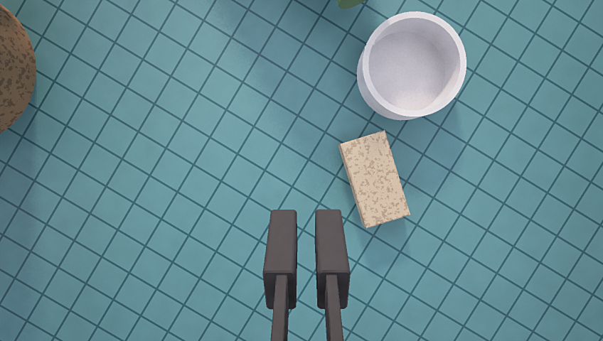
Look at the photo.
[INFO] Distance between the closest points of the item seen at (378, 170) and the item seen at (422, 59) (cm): 0.9 cm
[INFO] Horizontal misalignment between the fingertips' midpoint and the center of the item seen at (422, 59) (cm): 9.8 cm
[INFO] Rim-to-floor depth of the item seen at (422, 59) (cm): 1.8 cm
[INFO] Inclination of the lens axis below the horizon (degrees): 88°
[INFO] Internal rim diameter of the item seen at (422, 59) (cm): 5.0 cm
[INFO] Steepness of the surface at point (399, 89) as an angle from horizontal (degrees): 0°
